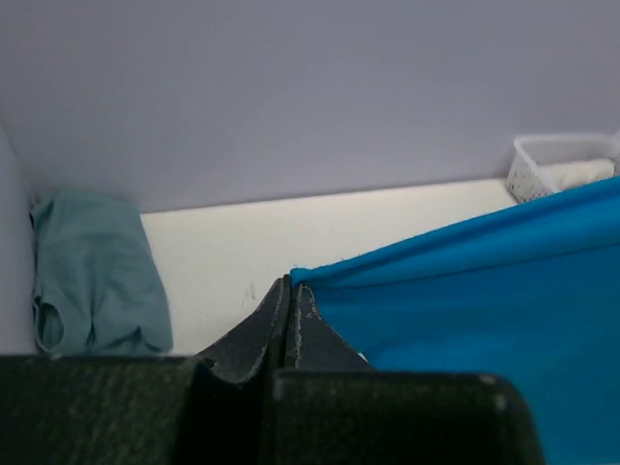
Query: How far apart, point to point, are the surface at (x=414, y=289) and the surface at (x=559, y=103)?
Result: 81.7cm
Query: What distance separates the surface at (x=559, y=103) from the camera?
Result: 80.1cm
Query: i need the depth for the surface at (x=414, y=289)
Result: 17.5cm
Query: Camera-to-surface at (x=163, y=320) range?
Result: 53.1cm
Query: what is distance of the surface at (x=138, y=209) to the camera
Result: 63.7cm
Query: distance from camera to the surface at (x=505, y=368)?
Result: 20.4cm
Query: camera to the surface at (x=455, y=201) distance pls
Result: 83.8cm
Query: Next, the distance between the surface at (x=458, y=286) and the surface at (x=163, y=320).
Result: 44.6cm
